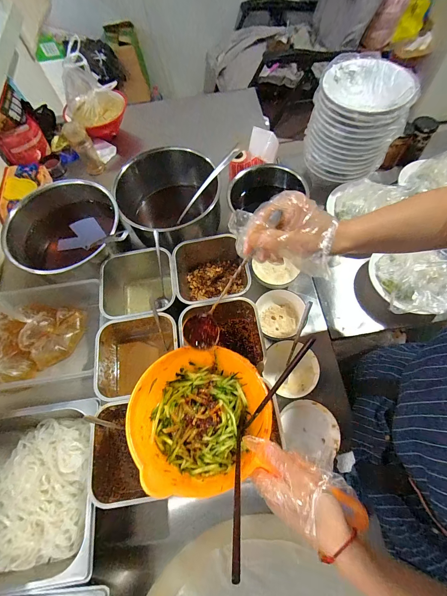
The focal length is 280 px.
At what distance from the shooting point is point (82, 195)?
28.25 inches

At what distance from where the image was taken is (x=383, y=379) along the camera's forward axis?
46.4 centimetres

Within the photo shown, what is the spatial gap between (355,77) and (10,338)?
1.002m

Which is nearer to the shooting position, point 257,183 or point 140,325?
point 140,325

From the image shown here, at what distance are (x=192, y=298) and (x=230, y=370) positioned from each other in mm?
300

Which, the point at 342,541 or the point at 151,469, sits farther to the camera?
the point at 151,469

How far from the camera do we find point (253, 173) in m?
0.722

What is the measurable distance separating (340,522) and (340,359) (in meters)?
0.507

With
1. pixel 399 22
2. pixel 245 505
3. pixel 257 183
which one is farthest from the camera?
pixel 399 22

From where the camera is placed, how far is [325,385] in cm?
63.0

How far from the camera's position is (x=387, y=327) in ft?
2.049

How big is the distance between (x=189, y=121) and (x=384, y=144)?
28.80 inches

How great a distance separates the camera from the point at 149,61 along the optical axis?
6.515 ft

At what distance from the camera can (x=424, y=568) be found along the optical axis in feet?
1.220

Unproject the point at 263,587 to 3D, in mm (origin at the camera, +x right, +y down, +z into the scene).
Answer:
(67, 480, 440)

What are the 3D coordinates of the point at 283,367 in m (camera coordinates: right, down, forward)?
(0.133, 0.155, 0.605)

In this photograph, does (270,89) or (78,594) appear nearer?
(78,594)

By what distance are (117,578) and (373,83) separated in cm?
115.3

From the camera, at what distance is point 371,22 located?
155.8cm

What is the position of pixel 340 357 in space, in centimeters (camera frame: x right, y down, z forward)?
(31.9, 16.2, 73.9)

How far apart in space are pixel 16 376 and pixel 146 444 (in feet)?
1.354

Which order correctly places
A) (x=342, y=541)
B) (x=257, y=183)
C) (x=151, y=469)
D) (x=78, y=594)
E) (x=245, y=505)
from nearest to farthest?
1. (x=342, y=541)
2. (x=151, y=469)
3. (x=78, y=594)
4. (x=245, y=505)
5. (x=257, y=183)

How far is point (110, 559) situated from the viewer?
50.5cm
